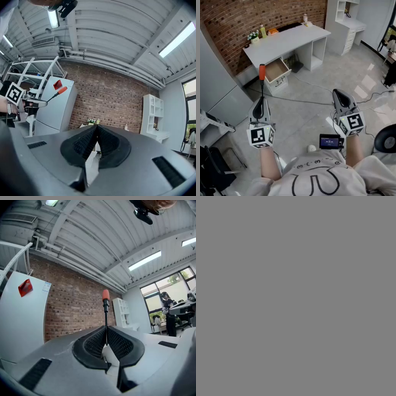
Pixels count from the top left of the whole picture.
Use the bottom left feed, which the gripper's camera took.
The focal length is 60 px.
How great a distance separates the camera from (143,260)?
119.8 centimetres

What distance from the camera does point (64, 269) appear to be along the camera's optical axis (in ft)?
4.505

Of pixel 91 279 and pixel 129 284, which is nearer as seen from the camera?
pixel 91 279

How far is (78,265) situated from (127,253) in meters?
1.524

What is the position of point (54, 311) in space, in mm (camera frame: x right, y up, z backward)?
(-827, -264, -980)

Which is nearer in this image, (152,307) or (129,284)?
(152,307)

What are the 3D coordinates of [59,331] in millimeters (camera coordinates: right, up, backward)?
(-722, -624, -909)

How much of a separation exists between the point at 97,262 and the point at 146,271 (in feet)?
7.589

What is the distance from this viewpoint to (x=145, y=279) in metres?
2.369

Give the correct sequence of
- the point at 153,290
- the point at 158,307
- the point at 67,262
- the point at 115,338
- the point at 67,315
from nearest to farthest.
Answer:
the point at 115,338 < the point at 67,315 < the point at 67,262 < the point at 158,307 < the point at 153,290

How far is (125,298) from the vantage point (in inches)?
122.49

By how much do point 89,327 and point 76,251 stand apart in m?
2.089

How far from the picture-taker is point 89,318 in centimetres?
144.7

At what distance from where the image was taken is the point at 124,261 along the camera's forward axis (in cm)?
149.1

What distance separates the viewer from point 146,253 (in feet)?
4.174

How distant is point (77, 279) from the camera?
159.2cm

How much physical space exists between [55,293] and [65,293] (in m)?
0.208

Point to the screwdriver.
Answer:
(105, 311)
